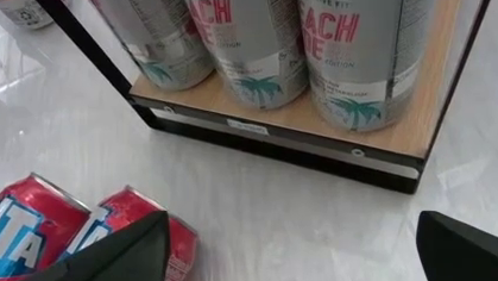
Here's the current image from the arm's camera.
Someone wants to drag the shelf board located at (403, 138) to the red can located at (18, 237). Do they drag it right or left in the picture? -> left
Picture-wise, does getting the red can located at (18, 237) to the shelf board located at (403, 138) require moving it down or up? -> up
Advancing 6 centimetres: do the gripper fingertips pass the shelf board located at (403, 138)? -> No
